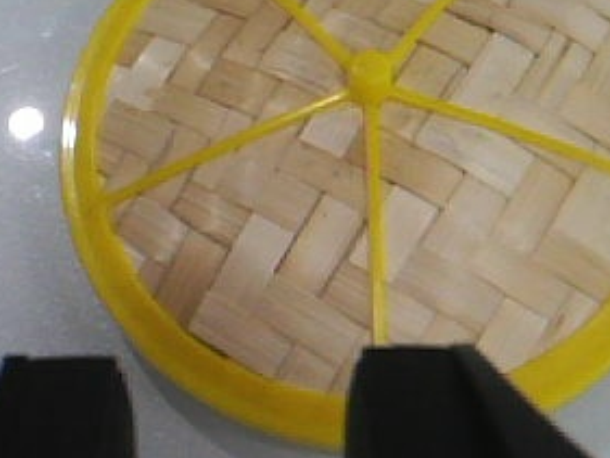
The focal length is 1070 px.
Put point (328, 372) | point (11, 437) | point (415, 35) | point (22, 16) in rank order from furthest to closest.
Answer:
point (22, 16) → point (415, 35) → point (328, 372) → point (11, 437)

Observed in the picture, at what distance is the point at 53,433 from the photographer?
90mm

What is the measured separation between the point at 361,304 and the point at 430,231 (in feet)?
0.104

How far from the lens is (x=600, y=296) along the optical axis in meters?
0.341

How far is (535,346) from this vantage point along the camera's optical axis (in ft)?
1.102

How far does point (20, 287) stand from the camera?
0.371m

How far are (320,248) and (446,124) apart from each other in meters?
0.057

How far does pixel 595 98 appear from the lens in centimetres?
36.0

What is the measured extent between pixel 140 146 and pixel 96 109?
0.025 meters

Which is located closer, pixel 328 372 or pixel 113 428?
pixel 113 428

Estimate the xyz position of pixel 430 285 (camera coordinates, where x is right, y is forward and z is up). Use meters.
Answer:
(0.038, 0.335, -0.017)

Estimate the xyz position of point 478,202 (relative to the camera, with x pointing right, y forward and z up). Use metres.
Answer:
(0.054, 0.341, 0.008)

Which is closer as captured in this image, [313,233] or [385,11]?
[313,233]

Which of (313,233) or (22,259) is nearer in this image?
(313,233)

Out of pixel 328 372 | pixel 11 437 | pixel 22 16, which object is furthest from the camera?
pixel 22 16

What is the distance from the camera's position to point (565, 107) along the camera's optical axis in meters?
0.356

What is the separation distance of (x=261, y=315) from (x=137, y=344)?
4.1 centimetres

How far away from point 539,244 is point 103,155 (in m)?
0.147

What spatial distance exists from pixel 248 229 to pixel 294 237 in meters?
0.015

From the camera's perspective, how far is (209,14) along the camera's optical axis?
37.8 cm

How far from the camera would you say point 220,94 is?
360 mm

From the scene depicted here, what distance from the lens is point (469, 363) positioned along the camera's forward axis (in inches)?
4.15

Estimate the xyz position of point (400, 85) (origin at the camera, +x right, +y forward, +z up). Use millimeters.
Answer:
(31, 349, 47)
